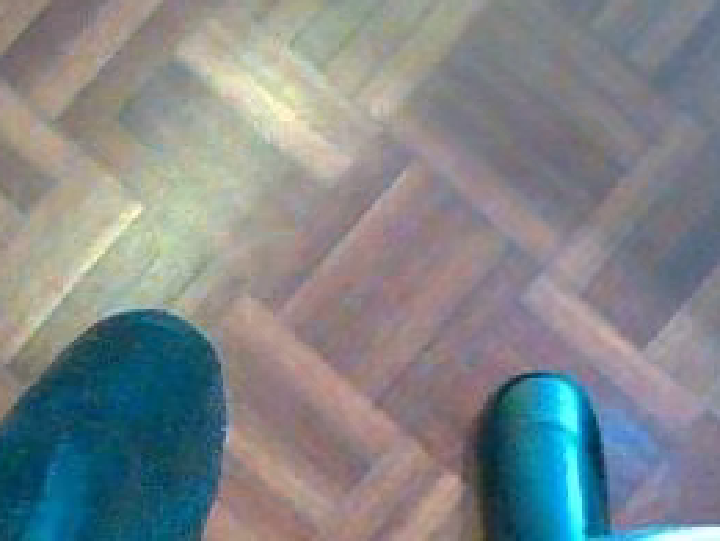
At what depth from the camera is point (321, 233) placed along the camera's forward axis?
66.4 centimetres

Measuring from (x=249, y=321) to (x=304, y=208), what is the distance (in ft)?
0.243

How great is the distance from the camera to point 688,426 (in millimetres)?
634

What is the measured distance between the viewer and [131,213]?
26.55 inches

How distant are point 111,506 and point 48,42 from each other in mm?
657

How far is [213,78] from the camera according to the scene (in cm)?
67.7

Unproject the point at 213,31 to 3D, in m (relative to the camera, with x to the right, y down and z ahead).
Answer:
(-0.086, -0.141, 0.680)

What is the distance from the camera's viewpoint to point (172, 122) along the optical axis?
0.677 meters

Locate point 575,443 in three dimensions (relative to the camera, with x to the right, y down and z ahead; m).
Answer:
(0.117, 0.094, 0.597)

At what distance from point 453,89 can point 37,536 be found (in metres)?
0.615

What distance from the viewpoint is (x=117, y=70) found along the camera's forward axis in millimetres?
683

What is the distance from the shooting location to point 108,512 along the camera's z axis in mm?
71

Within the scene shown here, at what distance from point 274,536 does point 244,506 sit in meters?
0.025

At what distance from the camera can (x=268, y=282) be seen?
664 millimetres

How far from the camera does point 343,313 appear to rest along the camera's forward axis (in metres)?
0.659

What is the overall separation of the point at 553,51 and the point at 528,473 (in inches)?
9.90

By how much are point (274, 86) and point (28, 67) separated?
0.146m

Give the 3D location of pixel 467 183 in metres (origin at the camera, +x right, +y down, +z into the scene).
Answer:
(0.064, -0.051, 0.659)
